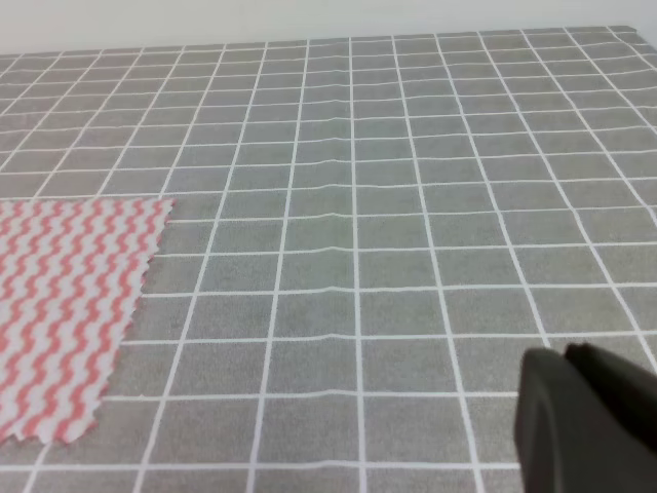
Guess how far point (435,261) is from the lens. Give it in inches.
14.4 inches
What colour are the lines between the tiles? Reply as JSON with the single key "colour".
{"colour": "white"}
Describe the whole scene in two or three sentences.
A flat surface of grey tiles with pale grout lines fills most of the view. A red and white cloth with a wavy pattern lies flat at the left edge. Part of a dark gripper shows, out of focus, in the lower right corner.
Using depth, how far is the pink towel at (62,308) from point (332,399) (inches)?
6.6 inches
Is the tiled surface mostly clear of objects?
Yes, it's mostly clear.
